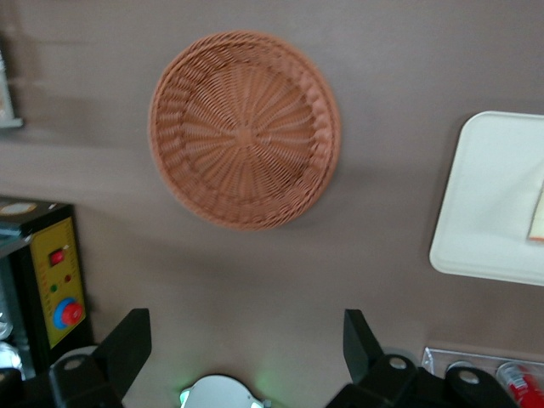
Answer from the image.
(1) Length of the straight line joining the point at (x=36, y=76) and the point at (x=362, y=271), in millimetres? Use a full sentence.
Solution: The 3D distance between the point at (x=36, y=76) and the point at (x=362, y=271) comes to 662 millimetres.
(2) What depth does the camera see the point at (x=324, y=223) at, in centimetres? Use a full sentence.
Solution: The camera is separated from the point at (x=324, y=223) by 57.0 centimetres.
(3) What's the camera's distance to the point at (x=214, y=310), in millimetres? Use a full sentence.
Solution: The point at (x=214, y=310) appears at a camera distance of 664 millimetres.
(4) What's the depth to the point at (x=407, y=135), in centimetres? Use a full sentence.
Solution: The point at (x=407, y=135) appears at a camera distance of 50.6 centimetres.
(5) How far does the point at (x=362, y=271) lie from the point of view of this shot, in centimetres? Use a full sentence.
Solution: The depth of the point at (x=362, y=271) is 58.9 centimetres.
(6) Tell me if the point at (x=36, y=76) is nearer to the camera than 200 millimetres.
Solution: no
